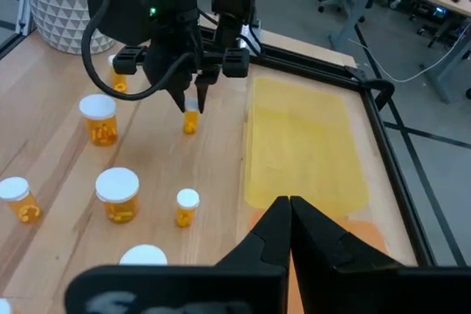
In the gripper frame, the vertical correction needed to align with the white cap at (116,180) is 81 mm down.
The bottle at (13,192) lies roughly 318 mm from the fingertips.
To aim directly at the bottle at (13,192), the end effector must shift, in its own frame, down.
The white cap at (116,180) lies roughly 276 mm from the fingertips.
